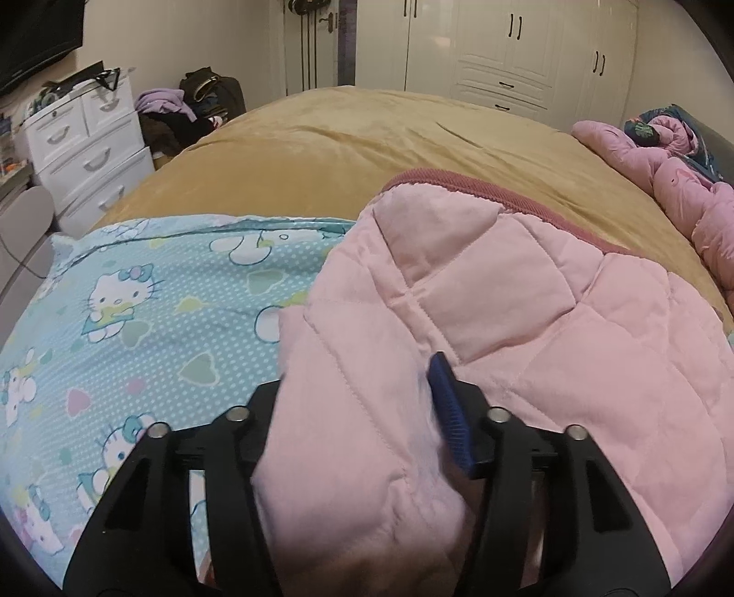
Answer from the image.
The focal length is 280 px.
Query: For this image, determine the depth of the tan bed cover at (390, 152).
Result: About 43.8 cm from the camera.
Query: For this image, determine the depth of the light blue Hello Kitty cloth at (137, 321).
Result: About 18.2 cm from the camera.
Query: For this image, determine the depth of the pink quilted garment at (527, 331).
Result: About 11.0 cm from the camera.
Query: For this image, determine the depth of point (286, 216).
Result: About 27.2 cm from the camera.
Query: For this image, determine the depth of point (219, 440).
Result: About 6.1 cm from the camera.
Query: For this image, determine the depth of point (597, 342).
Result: About 9.6 cm from the camera.
